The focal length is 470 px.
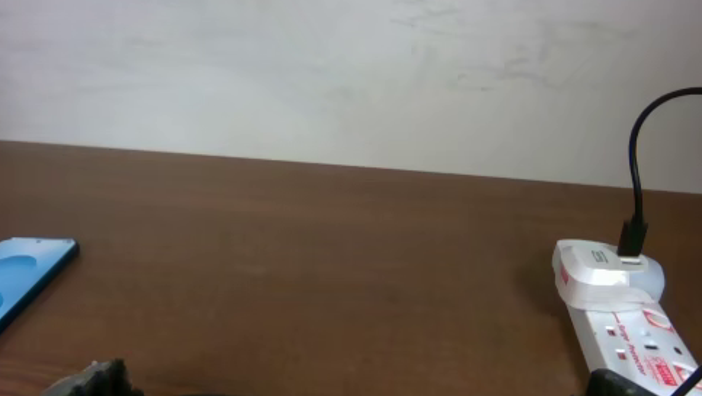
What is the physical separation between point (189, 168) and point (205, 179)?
42mm

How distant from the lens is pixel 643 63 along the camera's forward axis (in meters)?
0.53

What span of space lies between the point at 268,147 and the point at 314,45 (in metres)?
0.15

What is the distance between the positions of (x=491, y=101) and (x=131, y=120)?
0.48m

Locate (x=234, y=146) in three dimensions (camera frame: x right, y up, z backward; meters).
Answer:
(-0.158, 0.070, -0.650)

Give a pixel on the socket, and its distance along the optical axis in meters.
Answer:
(634,337), 0.314 meters

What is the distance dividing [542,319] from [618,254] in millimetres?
76

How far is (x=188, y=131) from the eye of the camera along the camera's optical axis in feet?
2.13

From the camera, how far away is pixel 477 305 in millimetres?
384

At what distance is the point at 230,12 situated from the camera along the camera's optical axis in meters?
0.57

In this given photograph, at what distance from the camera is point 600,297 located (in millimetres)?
332

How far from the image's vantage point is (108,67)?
0.62 metres

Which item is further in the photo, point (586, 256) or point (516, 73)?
point (516, 73)

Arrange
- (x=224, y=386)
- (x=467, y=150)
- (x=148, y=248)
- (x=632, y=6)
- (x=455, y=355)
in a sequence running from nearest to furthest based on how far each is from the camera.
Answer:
(x=224, y=386) → (x=455, y=355) → (x=148, y=248) → (x=632, y=6) → (x=467, y=150)

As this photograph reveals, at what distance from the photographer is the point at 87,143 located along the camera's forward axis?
0.68m

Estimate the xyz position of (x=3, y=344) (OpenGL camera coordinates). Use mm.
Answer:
(-248, -104, -335)

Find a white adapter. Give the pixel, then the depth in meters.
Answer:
[622,259], 0.341 meters

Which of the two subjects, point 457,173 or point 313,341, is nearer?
point 313,341

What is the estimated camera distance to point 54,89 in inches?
25.54
